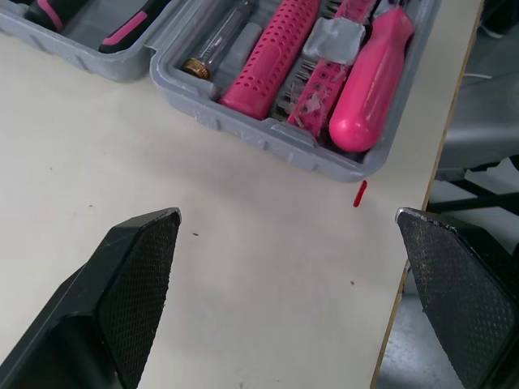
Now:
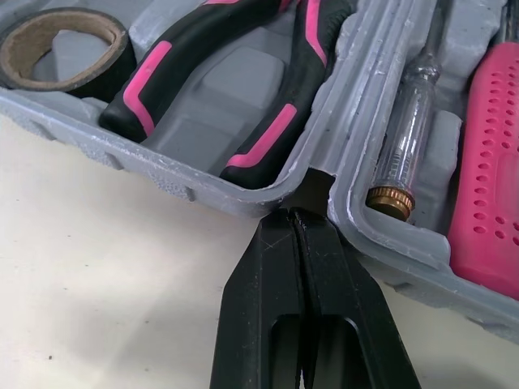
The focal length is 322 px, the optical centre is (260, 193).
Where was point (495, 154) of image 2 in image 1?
[265, 45]
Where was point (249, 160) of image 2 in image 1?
[111, 41]
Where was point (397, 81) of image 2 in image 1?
[214, 1]
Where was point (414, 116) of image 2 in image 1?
[225, 23]
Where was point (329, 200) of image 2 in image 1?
[150, 62]
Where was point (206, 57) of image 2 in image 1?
out of view
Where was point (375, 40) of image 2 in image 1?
out of view
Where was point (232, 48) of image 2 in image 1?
out of view
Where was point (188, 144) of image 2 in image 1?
[85, 37]
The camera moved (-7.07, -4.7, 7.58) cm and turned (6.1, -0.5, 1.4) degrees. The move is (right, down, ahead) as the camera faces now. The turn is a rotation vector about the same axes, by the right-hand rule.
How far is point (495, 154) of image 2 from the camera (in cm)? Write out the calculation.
Same point in image 1: (265, 45)
Lens distortion: small
Without the rotation = (265, 45) rotated by (-6.1, 0.5, -1.4) degrees = (264, 85)
Parallax in x = 264 - 495 = -231 px
Pixels from centre = 264 - 260 = 4 px
Depth = (focal length * move right - pixels from centre * move ahead) / parallax = (322 * (-7.07) - 4 * 7.58) / (-231) = (-2276.54 - 30.32) / (-231) = -2306.86 / (-231) = 10.0 cm
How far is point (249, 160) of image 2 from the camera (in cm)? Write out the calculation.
Same point in image 1: (111, 41)
Lens distortion: small
Without the rotation = (111, 41) rotated by (-6.1, 0.5, -1.4) degrees = (117, 85)
Parallax in x = 117 - 249 = -132 px
Pixels from centre = 117 - 260 = -143 px
Depth = (focal length * move right - pixels from centre * move ahead) / parallax = (322 * (-7.07) - (-143) * 7.58) / (-132) = (-2276.54 - (-1083.94)) / (-132) = -1192.6 / (-132) = 9.0 cm
